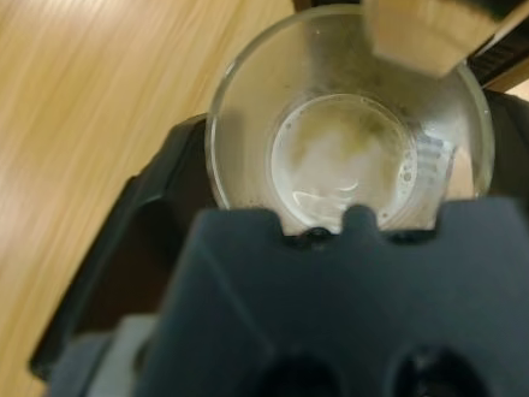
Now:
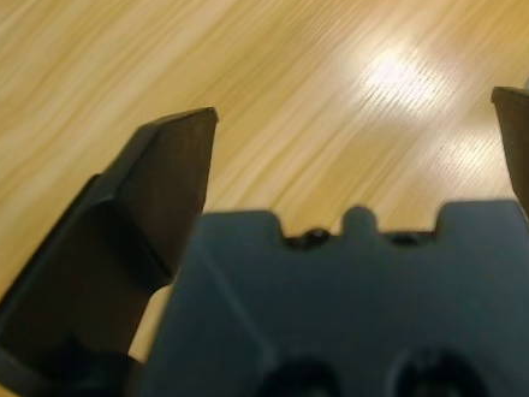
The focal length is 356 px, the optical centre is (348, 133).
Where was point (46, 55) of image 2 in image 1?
out of view
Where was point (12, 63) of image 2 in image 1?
out of view
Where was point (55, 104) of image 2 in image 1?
out of view
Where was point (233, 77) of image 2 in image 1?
out of view
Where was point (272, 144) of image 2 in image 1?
out of view
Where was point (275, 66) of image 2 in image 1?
out of view
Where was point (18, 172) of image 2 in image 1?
out of view
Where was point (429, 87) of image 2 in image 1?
out of view
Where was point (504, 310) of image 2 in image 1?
on the gripper
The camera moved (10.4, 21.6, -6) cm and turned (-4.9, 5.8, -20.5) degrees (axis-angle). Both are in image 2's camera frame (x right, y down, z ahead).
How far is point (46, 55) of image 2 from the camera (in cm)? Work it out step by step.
In image 1: out of view, so can't triangulate
Depth: about 23.1 cm
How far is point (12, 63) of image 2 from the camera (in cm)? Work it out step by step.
In image 1: out of view, so can't triangulate
Depth: about 22.6 cm
